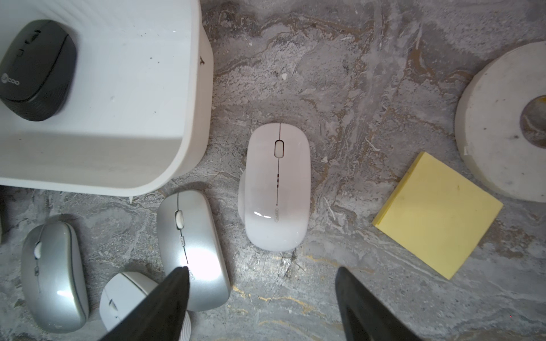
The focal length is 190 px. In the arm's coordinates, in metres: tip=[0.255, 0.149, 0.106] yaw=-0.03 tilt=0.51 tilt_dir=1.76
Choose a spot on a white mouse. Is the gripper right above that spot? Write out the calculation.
White mouse: pixel (273, 199)
Where the gripper would land: (273, 234)
Error right in the picture ≈ 0.001 m
Error up in the picture ≈ 0.028 m
Picture right, in the arm's axes = (cos(yaw), sin(yaw)) = (cos(-0.03), sin(-0.03)) = (1.000, -0.030)
Picture up, in the arm's axes = (-sin(yaw), cos(yaw)) = (0.030, 1.000)
Move = error right · picture right + error up · picture up = 0.001 · (1.000, -0.030) + 0.028 · (0.030, 1.000) = (0.002, 0.028) m
Target = tip + move = (0.255, 0.149) + (0.002, 0.028) = (0.257, 0.177) m
Length of the move = √(0.002² + 0.028²) = 0.028 m
Lined up (within 0.02 m)? 0.028 ≥ 0.02, so no
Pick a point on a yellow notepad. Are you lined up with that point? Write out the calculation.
Yellow notepad: pixel (436, 214)
Where the gripper would land: (273, 234)
Error right in the picture ≈ 0.143 m
Error up in the picture ≈ 0.015 m
Picture right, in the arm's axes = (cos(yaw), sin(yaw)) = (cos(-0.03), sin(-0.03)) = (1.000, -0.030)
Picture up, in the arm's axes = (-sin(yaw), cos(yaw)) = (0.030, 1.000)
Move = error right · picture right + error up · picture up = 0.143 · (1.000, -0.030) + 0.015 · (0.030, 1.000) = (0.143, 0.011) m
Target = tip + move = (0.255, 0.149) + (0.143, 0.011) = (0.398, 0.160) m
Length of the move = √(0.143² + 0.011²) = 0.143 m
Lined up (within 0.02 m)? 0.143 ≥ 0.02, so no
